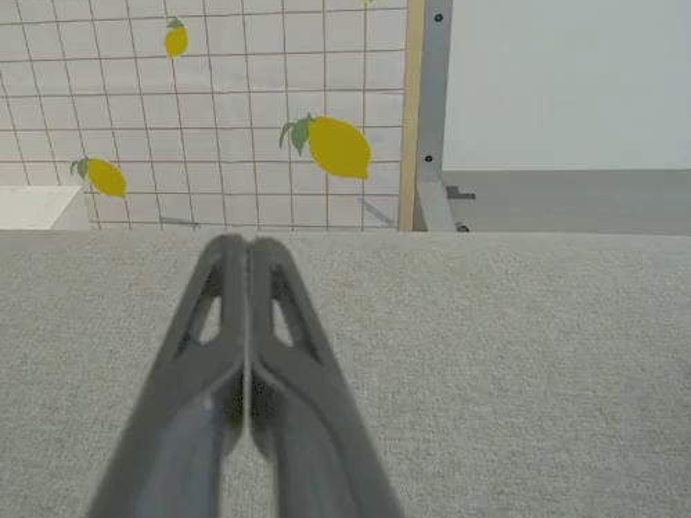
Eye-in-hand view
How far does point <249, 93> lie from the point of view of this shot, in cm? It's roughly 87.7 cm from the lens.
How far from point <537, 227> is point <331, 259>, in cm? About 84.5 cm apart.
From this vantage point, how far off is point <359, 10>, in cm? I'd say 81.7 cm.
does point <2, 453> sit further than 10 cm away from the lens Yes.
